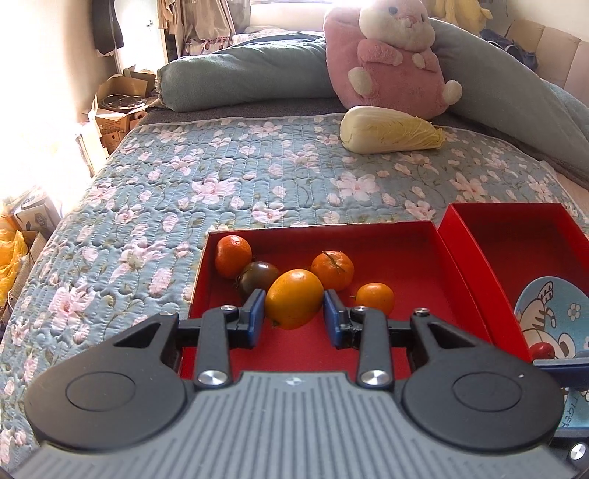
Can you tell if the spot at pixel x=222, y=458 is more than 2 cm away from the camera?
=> Yep.
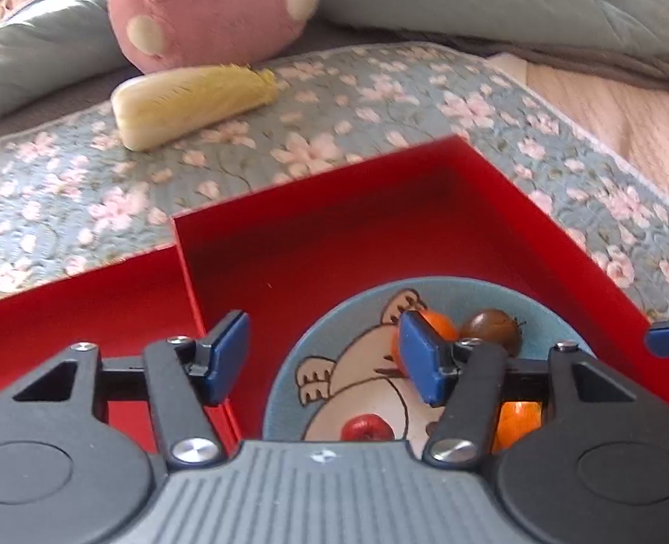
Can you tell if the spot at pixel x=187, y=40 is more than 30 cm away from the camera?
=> Yep.
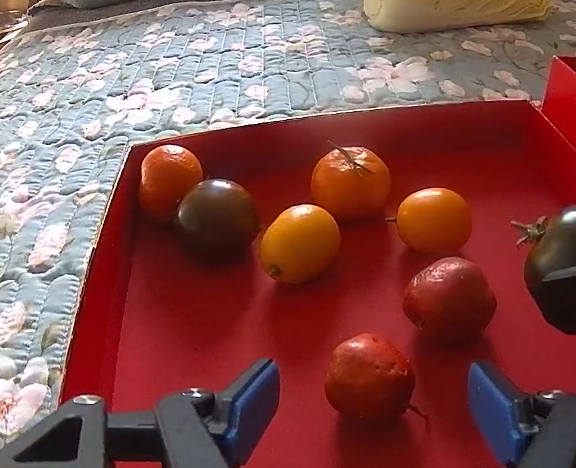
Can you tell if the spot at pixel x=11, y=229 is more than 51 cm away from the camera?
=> Nope.
